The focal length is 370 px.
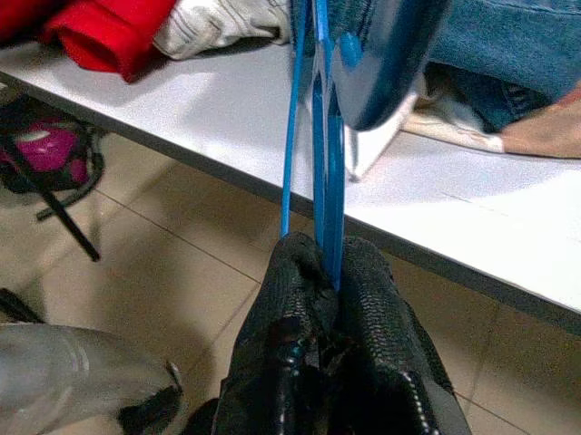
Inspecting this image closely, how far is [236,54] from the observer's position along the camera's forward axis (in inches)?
11.86

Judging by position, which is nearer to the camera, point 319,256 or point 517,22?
point 319,256

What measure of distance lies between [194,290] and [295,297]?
93.6 centimetres

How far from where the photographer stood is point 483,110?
0.705 ft

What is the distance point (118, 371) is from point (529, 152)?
0.453 m

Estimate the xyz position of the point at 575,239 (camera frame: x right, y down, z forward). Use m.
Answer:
(0.133, 0.011, 0.172)

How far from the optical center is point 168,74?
287 millimetres

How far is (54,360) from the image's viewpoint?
1.146 ft

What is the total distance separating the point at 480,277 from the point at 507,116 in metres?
0.106

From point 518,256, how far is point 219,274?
87.0 centimetres

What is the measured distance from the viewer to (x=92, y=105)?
268 millimetres

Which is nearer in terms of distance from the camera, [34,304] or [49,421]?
[49,421]

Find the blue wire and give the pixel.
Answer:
[320,162]

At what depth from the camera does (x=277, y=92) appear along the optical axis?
0.855 feet

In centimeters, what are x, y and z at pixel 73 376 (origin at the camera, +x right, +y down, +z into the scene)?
(-21.6, 16.0, 36.2)

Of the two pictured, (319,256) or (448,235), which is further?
(448,235)

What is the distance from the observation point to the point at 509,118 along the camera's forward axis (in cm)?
21.1

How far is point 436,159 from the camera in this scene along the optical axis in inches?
8.22
